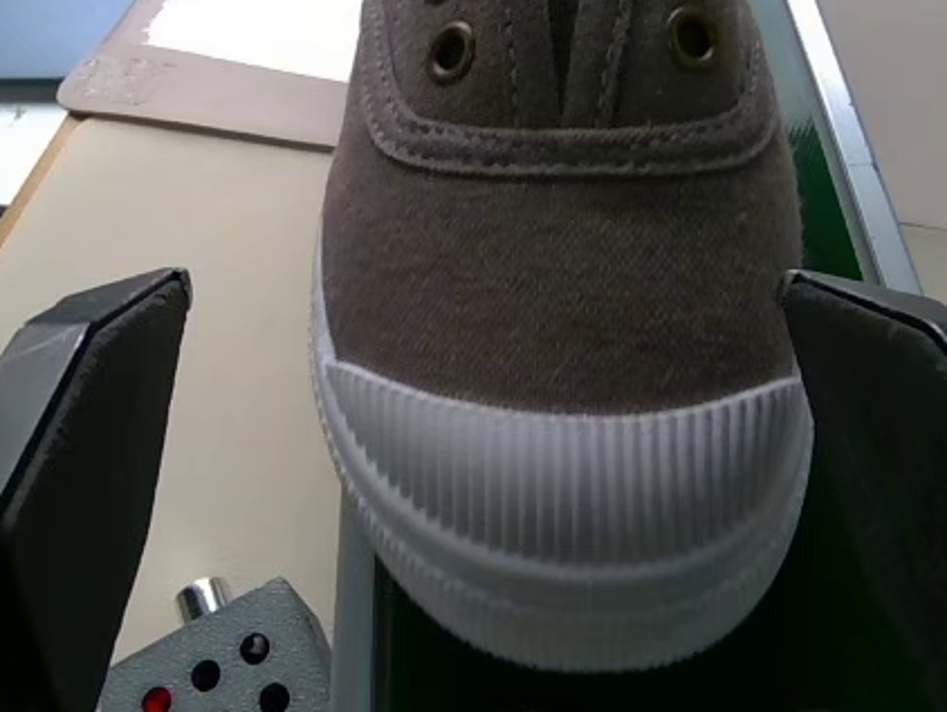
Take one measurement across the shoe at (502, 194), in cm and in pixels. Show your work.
Physical span ≈ 6.1 cm
Endpoints: (326, 194), (793, 194)
Apparent span = 793 - 326 = 467 px
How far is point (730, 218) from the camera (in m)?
0.107
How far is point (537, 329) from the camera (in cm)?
10.4
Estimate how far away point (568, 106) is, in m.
0.106
